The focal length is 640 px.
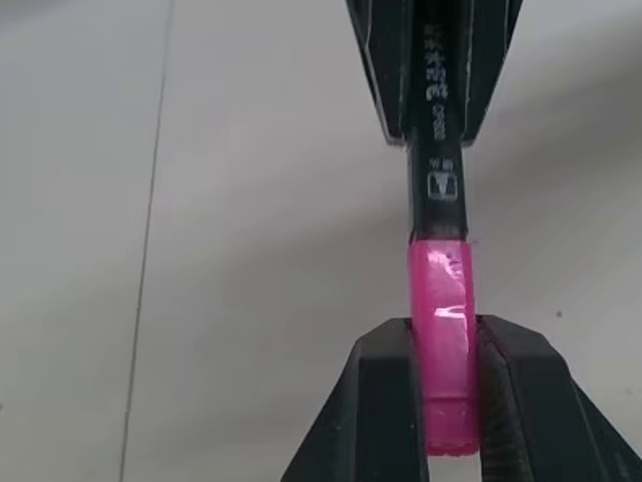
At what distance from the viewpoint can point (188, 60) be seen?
0.396m

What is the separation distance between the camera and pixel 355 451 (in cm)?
6.5

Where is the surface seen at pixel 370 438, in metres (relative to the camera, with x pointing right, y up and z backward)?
(0.005, -0.021, -0.066)

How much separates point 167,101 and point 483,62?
300 mm

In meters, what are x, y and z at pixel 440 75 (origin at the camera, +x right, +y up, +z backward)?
(0.020, 0.028, -0.108)

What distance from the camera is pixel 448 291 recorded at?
9.3 cm

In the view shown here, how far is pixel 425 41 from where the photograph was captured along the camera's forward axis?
0.363 ft

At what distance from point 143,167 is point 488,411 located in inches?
11.58

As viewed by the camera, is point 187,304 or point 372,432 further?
point 187,304

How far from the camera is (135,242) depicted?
311 mm

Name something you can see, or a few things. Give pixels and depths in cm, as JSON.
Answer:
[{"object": "tiny bright pink plastic cap", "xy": [443, 318], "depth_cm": 9.2}]

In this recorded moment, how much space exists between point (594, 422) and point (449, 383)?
0.082ft

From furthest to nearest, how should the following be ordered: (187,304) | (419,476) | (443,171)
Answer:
(187,304) > (443,171) > (419,476)

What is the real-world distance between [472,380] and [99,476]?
0.630 feet

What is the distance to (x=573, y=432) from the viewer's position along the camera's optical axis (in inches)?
2.56

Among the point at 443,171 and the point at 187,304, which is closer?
the point at 443,171

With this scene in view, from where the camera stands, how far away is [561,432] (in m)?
0.065

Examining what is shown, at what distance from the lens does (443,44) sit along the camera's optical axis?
0.110 meters
